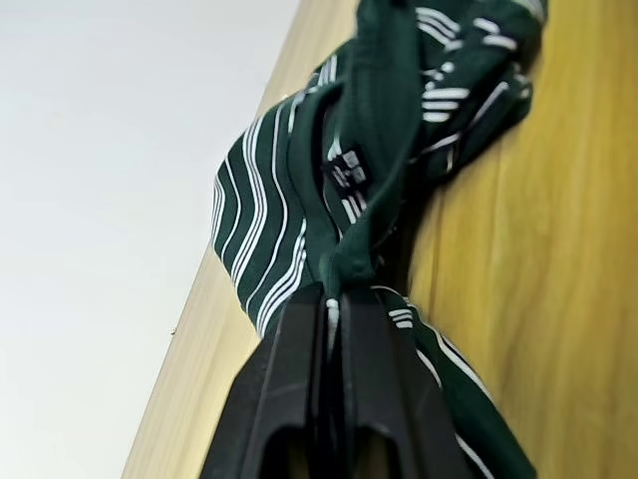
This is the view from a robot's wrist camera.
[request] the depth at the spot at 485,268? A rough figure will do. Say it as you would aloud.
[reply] Four inches.
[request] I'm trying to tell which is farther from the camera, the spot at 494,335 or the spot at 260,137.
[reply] The spot at 260,137.
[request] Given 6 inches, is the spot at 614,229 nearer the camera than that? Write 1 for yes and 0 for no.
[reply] 1
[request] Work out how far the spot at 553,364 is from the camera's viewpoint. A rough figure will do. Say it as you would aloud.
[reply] Three inches.
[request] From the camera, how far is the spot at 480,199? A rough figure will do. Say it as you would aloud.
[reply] Four inches.
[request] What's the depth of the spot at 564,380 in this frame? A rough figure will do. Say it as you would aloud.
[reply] Three inches.
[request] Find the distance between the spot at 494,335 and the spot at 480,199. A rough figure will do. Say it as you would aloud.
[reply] Two inches.
